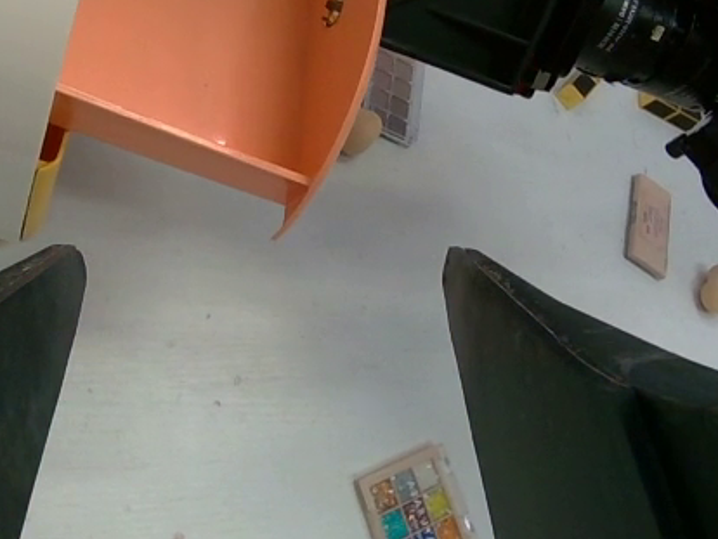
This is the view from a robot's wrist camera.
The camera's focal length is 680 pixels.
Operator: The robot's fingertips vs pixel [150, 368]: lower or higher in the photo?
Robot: Higher
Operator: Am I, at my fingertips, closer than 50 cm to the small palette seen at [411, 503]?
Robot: Yep
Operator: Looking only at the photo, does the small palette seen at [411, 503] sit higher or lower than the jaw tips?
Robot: Lower
